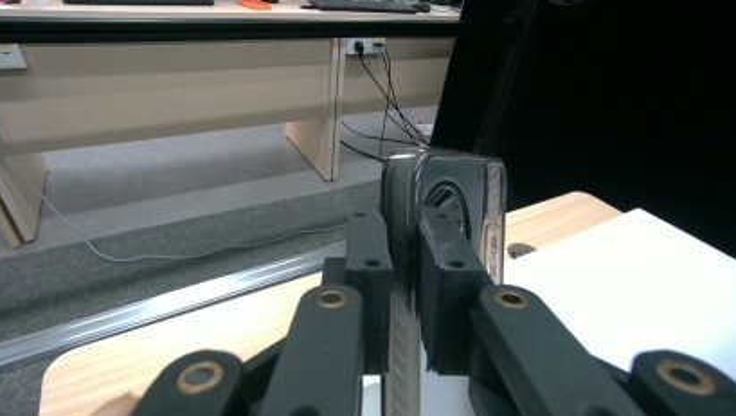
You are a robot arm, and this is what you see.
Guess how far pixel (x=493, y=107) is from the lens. 4.8 feet
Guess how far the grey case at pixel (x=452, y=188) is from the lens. 0.4 feet
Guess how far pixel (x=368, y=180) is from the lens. 6.3 feet
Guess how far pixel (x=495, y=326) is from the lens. 0.2 feet
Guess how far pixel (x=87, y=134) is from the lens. 4.3 feet
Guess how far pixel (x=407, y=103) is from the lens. 6.0 feet
